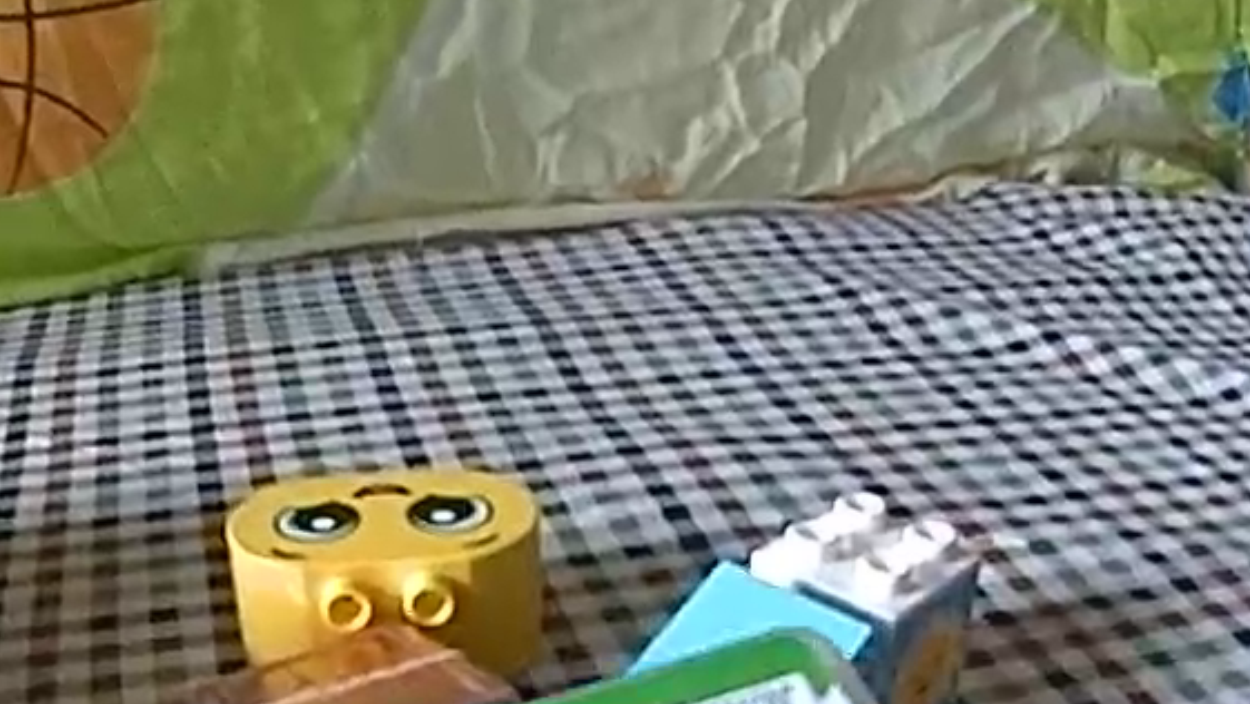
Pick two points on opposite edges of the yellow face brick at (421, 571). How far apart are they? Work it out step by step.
True size ~ 6.1 cm
Edge pixels: (230, 571), (540, 571)
Size in the image = 540 - 230 = 310 px
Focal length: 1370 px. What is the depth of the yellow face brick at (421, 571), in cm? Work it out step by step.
Distance from the camera = focal length * true size / size in the image = 1370 * 6.1 / 310 = 27.0 cm
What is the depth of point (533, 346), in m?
0.431
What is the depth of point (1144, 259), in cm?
50.5
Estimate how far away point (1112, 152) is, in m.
0.590
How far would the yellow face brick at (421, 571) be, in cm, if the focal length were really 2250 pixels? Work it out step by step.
Distance from the camera = focal length * true size / size in the image = 2250 * 6.1 / 310 = 44.3 cm
